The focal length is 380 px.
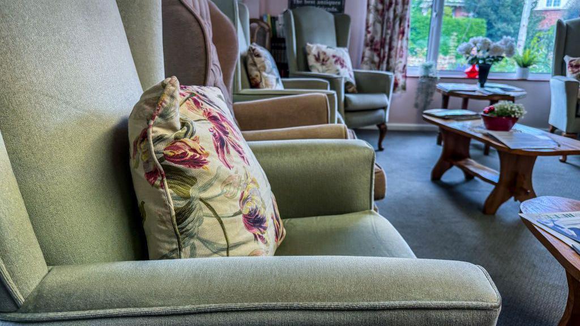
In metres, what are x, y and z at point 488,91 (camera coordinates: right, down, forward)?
(1.50, -0.54, 2.89)

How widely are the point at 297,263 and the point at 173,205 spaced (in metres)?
0.20

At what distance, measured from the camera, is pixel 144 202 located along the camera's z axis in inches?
22.6

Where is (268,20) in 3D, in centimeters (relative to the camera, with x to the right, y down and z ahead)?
(-19, -129, 345)

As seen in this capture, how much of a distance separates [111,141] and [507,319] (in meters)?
1.29

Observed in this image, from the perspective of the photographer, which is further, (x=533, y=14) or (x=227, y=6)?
(x=533, y=14)

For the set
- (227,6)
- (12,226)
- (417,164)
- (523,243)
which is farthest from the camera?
(417,164)

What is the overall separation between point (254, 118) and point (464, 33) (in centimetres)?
301

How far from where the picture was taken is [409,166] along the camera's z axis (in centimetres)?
276

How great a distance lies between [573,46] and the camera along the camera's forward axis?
3016 millimetres

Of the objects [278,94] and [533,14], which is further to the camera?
[533,14]

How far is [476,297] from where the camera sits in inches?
17.9

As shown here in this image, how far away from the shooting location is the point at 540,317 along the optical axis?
125cm

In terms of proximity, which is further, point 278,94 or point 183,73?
point 278,94

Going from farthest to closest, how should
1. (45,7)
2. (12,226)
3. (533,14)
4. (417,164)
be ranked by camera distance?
(533,14) → (417,164) → (45,7) → (12,226)

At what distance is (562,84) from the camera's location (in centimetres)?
266

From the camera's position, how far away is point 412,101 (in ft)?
12.7

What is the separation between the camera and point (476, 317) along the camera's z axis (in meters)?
0.45

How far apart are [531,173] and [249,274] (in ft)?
6.19

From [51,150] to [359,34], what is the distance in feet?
12.0

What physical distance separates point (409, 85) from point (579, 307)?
306 cm

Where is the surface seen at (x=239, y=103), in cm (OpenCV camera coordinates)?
(-22, -26, 169)

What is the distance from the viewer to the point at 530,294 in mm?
1360
